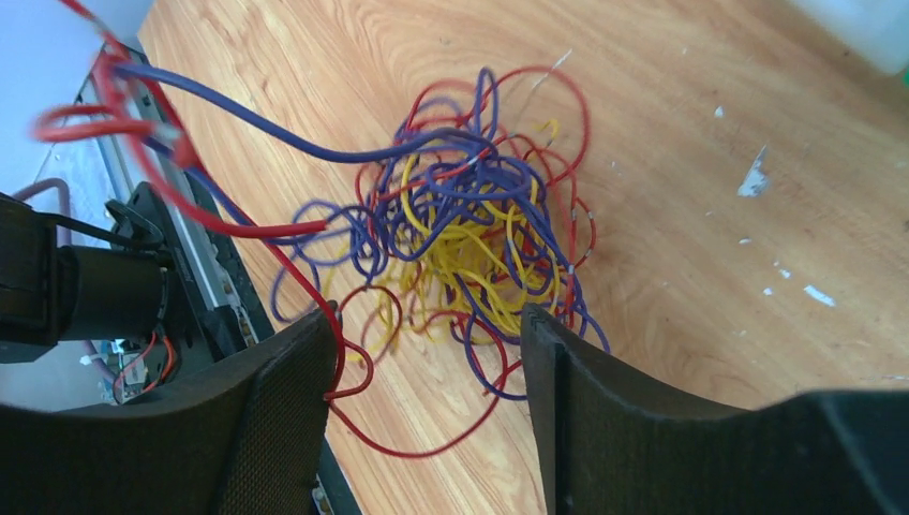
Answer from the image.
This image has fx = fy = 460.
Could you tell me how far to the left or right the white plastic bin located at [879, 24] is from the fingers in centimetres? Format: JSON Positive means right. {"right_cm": 11.6}
